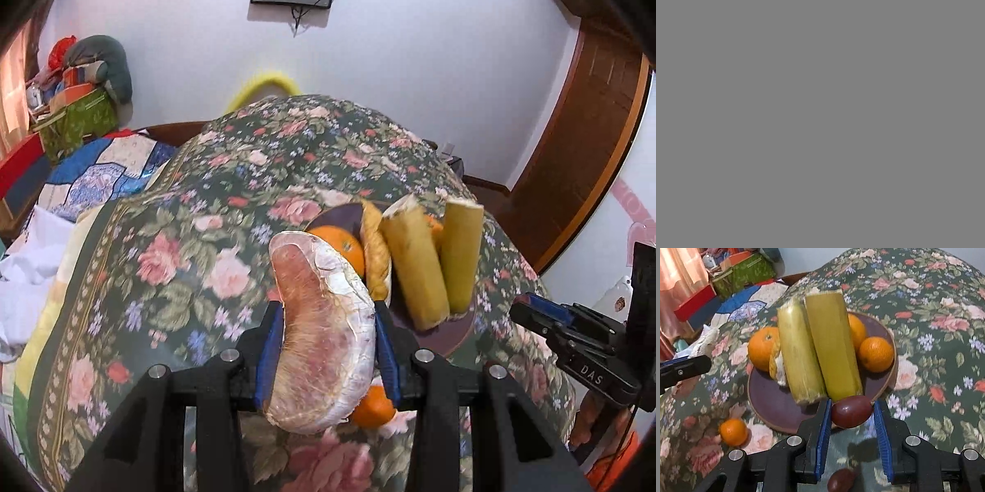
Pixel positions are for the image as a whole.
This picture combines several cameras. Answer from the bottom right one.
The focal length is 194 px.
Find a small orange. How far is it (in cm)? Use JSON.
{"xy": [733, 431], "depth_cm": 16.5}
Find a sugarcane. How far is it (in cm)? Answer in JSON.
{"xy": [819, 346], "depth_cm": 16.9}
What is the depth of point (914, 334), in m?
0.245
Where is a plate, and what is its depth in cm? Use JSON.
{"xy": [775, 410], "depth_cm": 20.2}
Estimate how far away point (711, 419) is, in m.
0.205
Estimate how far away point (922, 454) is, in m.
0.067
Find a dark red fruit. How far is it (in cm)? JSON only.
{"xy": [851, 411], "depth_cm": 10.6}
